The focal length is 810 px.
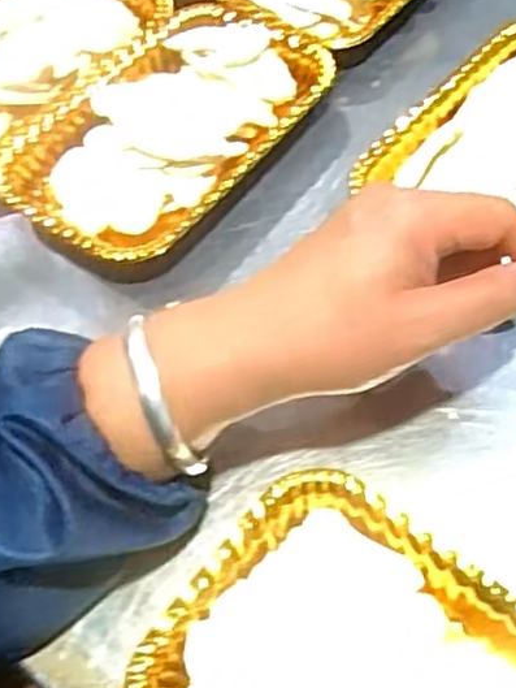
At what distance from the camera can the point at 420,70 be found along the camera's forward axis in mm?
494

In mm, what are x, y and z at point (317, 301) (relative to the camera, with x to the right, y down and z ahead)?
(22, -16, 296)

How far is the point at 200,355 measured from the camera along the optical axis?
0.31 meters

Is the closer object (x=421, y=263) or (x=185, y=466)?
(x=421, y=263)

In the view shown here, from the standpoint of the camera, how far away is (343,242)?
0.30 meters

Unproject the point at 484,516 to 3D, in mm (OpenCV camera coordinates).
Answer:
(97, 74, 349)

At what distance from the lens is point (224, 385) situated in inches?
12.22

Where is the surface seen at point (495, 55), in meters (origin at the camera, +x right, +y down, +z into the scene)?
(0.144, -0.175, 0.466)

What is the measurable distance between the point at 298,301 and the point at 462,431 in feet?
0.38

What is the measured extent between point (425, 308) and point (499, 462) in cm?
10.2

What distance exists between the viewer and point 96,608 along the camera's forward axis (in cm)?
35.4

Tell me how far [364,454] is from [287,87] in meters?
0.23

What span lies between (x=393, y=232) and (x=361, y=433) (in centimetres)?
11.2

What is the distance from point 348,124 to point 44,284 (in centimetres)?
19.3

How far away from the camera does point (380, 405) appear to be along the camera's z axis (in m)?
0.38

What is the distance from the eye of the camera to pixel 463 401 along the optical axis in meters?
0.37

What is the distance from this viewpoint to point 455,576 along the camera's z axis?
319mm

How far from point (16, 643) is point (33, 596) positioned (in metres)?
0.02

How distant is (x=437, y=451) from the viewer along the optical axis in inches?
14.31

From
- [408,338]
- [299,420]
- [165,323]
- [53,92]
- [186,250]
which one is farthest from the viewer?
[53,92]

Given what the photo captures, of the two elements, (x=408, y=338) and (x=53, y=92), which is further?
(x=53, y=92)

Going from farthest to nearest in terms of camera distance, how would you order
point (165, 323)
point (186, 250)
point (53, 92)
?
1. point (53, 92)
2. point (186, 250)
3. point (165, 323)

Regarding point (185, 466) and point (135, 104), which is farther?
point (135, 104)
